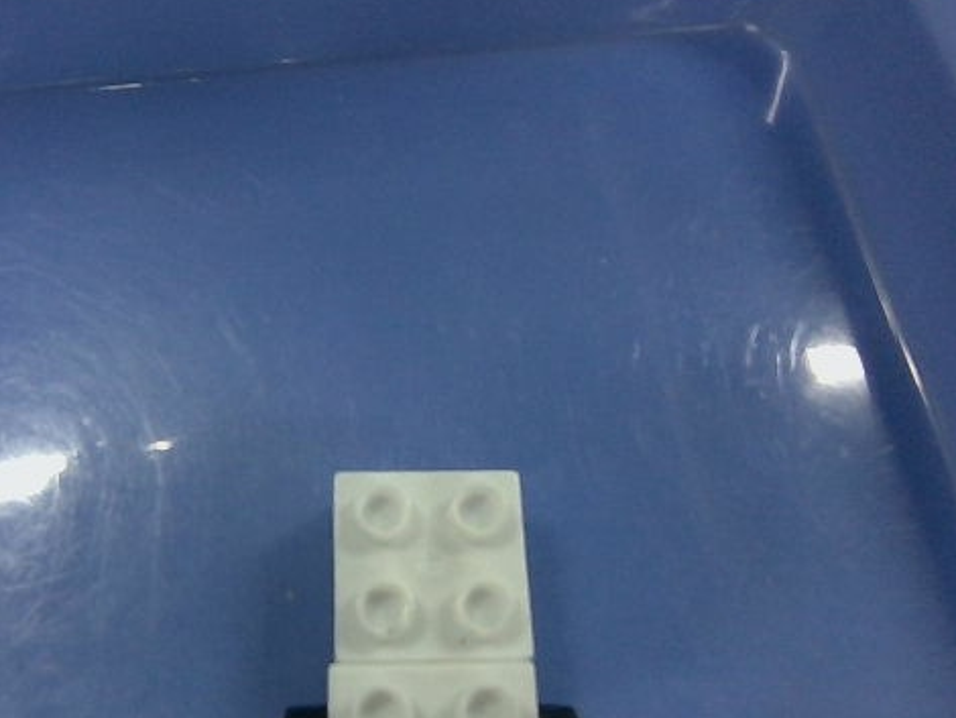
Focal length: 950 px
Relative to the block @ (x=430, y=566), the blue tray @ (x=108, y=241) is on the left in the image.
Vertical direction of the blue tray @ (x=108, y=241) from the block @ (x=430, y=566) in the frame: up
